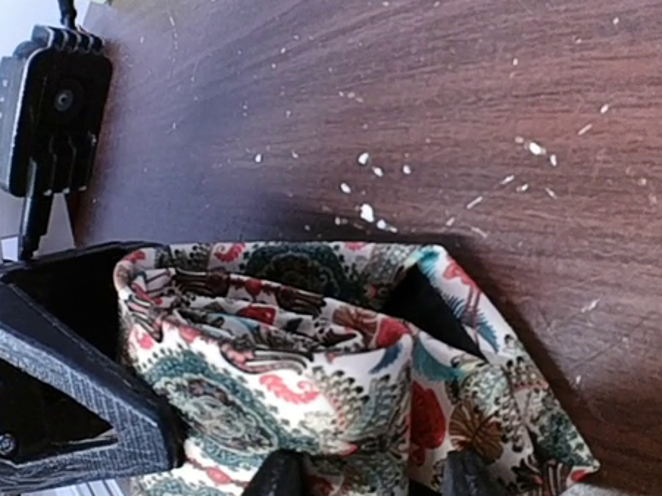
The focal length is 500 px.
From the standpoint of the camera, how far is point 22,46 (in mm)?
125

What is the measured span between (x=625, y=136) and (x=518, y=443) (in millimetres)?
61

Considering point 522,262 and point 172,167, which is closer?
point 522,262

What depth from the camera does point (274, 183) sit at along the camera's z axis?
0.167m

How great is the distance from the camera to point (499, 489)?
0.249ft

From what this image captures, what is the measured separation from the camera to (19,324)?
11.3 cm

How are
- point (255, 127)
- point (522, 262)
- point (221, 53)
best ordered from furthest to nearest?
point (221, 53) → point (255, 127) → point (522, 262)

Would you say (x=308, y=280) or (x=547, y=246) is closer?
(x=547, y=246)

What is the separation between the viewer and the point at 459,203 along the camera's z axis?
0.110 metres

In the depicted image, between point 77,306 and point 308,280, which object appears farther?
point 77,306

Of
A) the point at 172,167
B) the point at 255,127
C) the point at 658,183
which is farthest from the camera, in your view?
the point at 172,167

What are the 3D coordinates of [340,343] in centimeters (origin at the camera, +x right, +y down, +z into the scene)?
(0.2, 1.8, 9.1)

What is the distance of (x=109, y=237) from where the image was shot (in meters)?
0.311

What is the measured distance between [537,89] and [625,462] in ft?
0.254

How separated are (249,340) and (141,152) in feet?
0.736

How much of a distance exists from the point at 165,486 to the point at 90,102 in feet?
0.390

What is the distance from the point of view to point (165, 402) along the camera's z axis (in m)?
0.104

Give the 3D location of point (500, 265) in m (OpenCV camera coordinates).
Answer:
(0.035, 0.004, 0.100)

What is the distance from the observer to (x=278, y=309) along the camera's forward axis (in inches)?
4.01

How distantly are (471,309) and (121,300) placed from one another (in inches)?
3.04

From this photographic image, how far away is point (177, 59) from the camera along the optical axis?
0.260 metres

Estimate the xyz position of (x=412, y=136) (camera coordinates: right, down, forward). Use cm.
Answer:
(2.0, -2.8, 12.3)

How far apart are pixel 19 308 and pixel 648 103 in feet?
0.515
